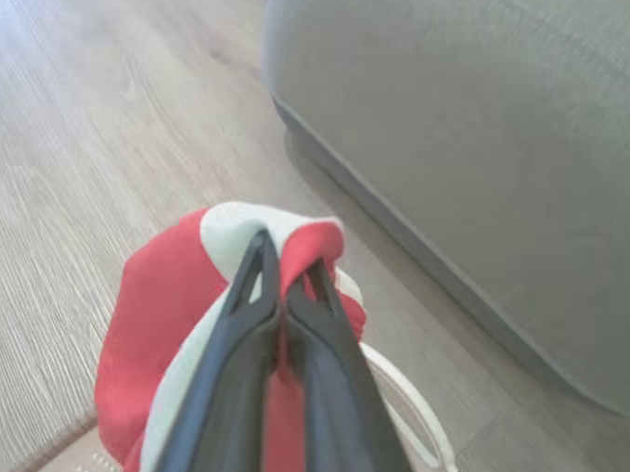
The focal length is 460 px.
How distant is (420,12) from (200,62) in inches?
19.05

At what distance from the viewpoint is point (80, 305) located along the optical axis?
0.498m

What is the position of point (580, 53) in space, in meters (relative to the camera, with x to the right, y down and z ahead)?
(0.176, -0.121, 0.293)

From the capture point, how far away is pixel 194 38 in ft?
2.465

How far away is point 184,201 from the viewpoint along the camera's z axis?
1.919 feet

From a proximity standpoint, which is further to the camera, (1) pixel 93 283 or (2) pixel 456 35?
(1) pixel 93 283

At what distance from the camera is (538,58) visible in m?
0.304

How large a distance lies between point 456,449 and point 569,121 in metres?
0.350

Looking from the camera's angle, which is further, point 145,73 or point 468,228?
point 145,73

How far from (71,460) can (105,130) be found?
459 millimetres

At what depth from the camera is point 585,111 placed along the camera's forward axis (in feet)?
0.973

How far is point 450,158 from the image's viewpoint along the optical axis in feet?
1.251

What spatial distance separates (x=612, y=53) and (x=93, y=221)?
1.800ft

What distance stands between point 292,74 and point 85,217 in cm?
31.2

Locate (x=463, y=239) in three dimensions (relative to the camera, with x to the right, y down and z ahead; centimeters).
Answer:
(13.3, 0.2, 41.6)

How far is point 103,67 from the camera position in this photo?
68.8 centimetres

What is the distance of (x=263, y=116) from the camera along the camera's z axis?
2.237 feet

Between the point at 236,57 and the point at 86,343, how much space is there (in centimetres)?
50.5

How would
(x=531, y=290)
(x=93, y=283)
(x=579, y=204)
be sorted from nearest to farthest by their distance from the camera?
(x=579, y=204), (x=531, y=290), (x=93, y=283)

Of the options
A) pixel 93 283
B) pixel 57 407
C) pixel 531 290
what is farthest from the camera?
pixel 93 283

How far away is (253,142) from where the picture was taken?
65.2 centimetres

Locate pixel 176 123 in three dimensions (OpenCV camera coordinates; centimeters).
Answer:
(-20.6, -16.7, 65.0)

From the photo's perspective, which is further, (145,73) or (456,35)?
(145,73)
